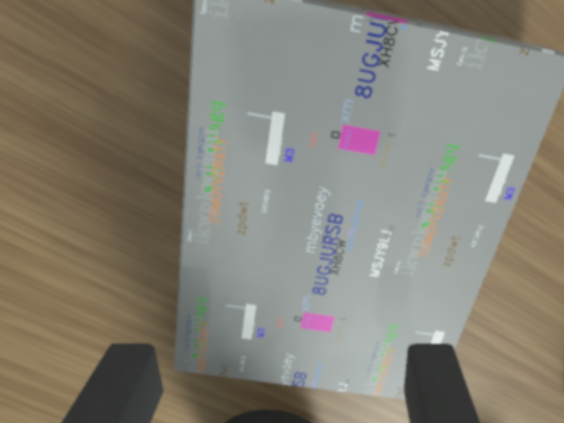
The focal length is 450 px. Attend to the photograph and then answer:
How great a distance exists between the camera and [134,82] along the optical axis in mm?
166

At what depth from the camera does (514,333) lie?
203mm

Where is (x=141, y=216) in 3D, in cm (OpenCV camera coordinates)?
(-5.6, 0.2, 19.0)

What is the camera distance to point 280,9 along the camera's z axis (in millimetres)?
117

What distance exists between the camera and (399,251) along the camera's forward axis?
14.5 cm

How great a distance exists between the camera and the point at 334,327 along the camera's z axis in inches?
6.35

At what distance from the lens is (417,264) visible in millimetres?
147

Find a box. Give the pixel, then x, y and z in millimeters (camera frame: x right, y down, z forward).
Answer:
[344, 183], at (19, -9, 136)

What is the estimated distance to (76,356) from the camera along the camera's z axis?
0.746ft

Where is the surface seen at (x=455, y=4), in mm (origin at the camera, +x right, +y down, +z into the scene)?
(57, -68, 145)

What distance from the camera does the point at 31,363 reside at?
0.231 metres
